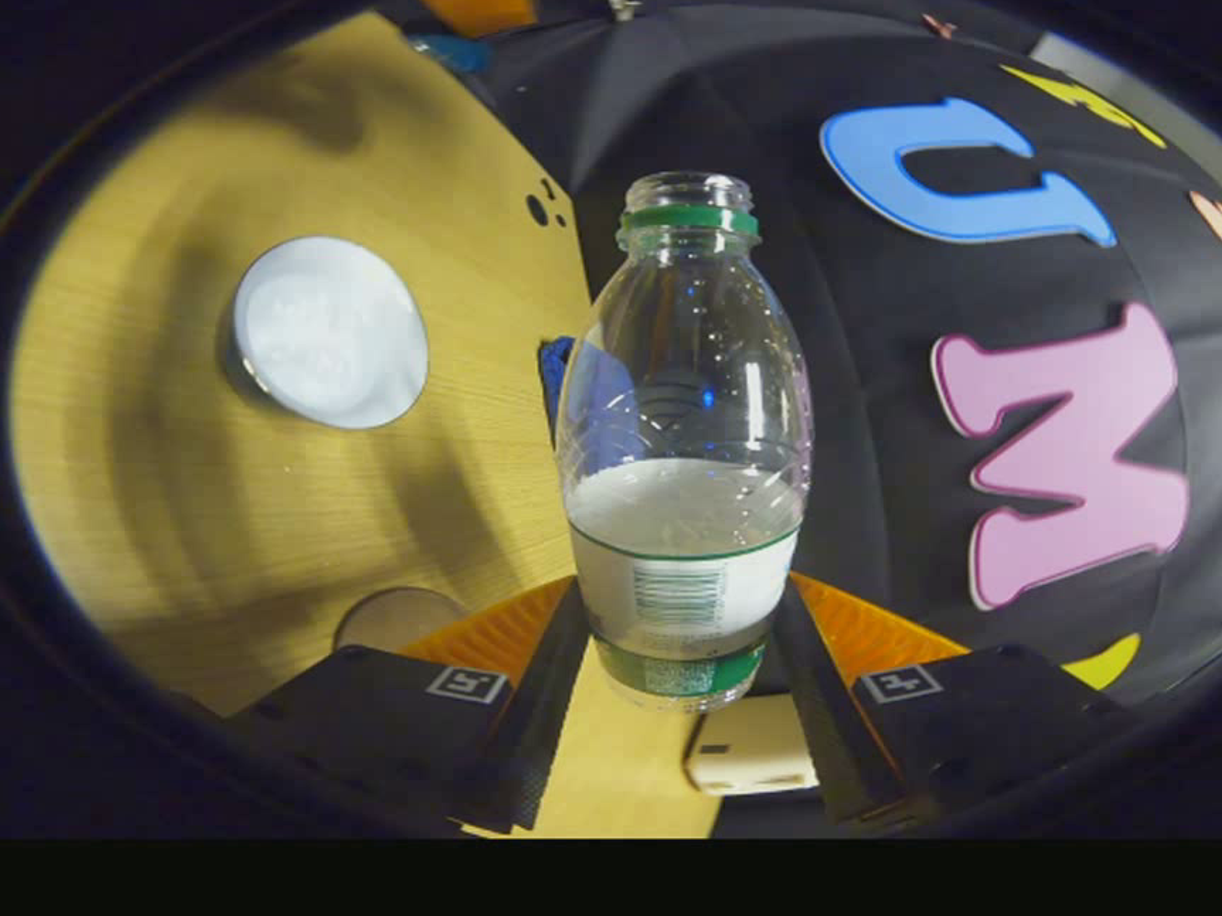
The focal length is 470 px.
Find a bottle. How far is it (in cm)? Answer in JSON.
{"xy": [684, 463], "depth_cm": 9.7}
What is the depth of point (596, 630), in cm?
12.8
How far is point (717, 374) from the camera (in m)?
0.094
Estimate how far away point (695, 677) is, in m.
0.120
